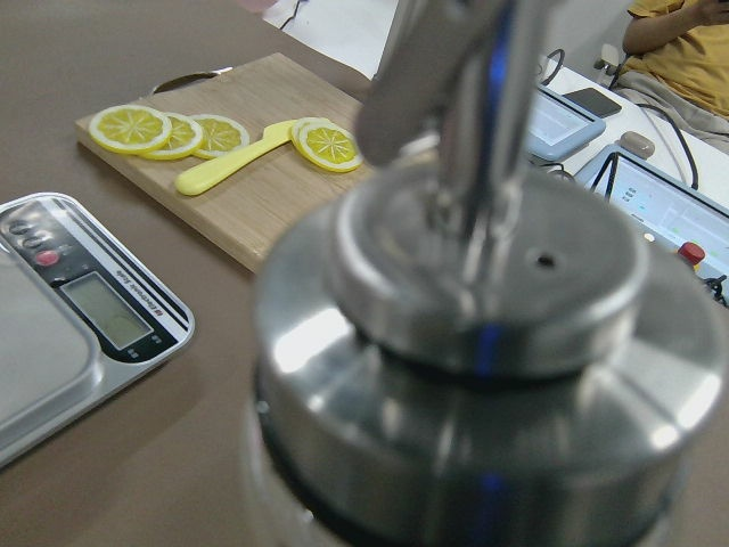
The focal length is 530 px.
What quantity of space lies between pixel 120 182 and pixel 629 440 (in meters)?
0.37

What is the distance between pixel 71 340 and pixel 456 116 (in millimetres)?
221

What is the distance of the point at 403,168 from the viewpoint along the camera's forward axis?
162 mm

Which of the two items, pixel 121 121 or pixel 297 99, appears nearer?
pixel 121 121

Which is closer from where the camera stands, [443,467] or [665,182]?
[443,467]

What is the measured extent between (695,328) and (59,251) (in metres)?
0.31

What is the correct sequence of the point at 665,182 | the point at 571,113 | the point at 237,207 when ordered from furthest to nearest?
the point at 571,113
the point at 665,182
the point at 237,207

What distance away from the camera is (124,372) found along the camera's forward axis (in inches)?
10.51

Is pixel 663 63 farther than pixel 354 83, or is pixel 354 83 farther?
pixel 663 63

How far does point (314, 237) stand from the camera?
16.1 cm

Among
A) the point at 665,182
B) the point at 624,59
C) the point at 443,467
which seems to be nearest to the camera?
the point at 443,467

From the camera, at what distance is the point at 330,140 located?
0.45 m

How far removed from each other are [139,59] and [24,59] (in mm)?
95

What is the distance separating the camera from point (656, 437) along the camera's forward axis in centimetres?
12.0

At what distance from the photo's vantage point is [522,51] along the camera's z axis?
0.11 m

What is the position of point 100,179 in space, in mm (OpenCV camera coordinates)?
(-193, -67, 383)

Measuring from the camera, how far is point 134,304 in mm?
295

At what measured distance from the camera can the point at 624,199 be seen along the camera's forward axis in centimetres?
71.7

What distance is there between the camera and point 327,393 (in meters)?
0.13

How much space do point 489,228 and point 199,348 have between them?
0.738ft

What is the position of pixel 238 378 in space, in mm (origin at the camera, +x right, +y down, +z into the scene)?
(-74, 62, 305)

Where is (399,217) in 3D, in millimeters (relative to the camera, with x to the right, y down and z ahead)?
(9, -15, 146)

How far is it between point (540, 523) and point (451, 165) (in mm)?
86
